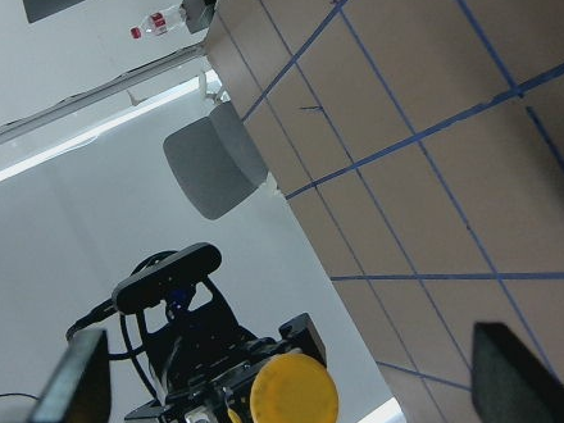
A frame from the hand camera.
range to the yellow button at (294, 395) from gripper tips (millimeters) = 196
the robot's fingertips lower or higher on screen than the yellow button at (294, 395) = higher
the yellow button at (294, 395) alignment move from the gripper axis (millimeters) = right: 15, down: 109
